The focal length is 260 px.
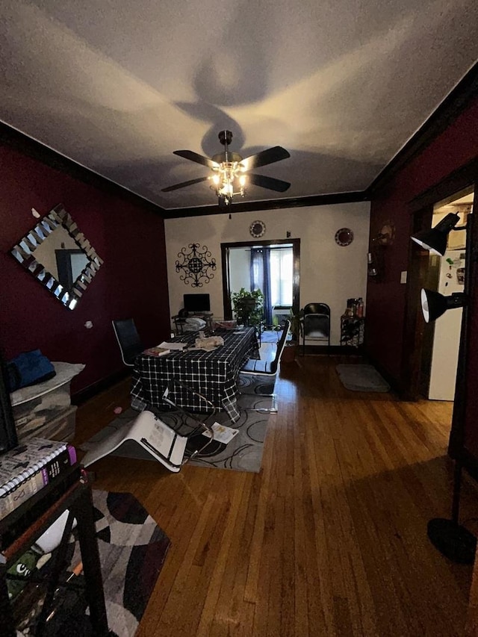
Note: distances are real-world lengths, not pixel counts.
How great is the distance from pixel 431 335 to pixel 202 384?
2583 millimetres

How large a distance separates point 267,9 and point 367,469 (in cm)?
284

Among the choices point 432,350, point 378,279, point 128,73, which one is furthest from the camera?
point 378,279

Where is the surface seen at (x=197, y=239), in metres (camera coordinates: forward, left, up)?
(5.03, 0.79, 1.51)

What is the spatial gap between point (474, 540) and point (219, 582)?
1.34 meters

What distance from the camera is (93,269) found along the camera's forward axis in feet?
10.8

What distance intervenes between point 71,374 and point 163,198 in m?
3.19

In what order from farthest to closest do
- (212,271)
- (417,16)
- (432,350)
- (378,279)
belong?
(212,271) → (378,279) → (432,350) → (417,16)

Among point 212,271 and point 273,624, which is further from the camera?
point 212,271

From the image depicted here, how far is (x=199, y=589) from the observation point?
1.23 meters

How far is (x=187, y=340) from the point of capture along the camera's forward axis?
3.10 m

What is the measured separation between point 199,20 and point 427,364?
3.63 m

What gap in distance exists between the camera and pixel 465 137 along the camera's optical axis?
1930 millimetres

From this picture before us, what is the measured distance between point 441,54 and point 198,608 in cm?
324

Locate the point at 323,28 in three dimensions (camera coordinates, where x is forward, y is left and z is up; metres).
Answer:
(1.43, -0.46, 1.57)

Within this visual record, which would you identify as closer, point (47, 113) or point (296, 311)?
point (47, 113)

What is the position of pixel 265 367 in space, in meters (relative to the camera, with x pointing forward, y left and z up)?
(2.83, -0.28, -0.53)

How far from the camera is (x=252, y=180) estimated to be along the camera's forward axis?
2.50 m

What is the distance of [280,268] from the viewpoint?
7.29 meters

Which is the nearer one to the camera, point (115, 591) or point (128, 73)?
point (115, 591)

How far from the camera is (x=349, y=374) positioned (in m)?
3.69

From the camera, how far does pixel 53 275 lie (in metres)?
2.79

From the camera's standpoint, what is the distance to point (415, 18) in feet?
4.52
